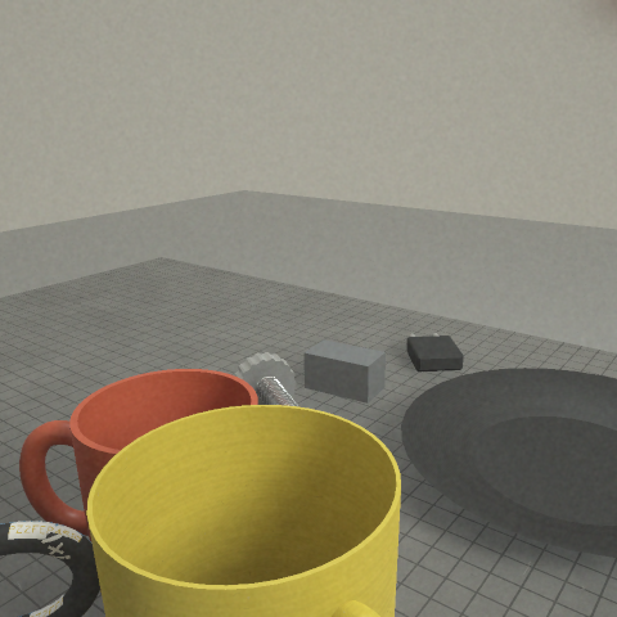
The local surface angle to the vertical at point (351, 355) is 89 deg.
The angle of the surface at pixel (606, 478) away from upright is 90 deg.
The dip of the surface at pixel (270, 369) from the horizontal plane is 89 deg.
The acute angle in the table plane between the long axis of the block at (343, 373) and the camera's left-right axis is 31 deg.
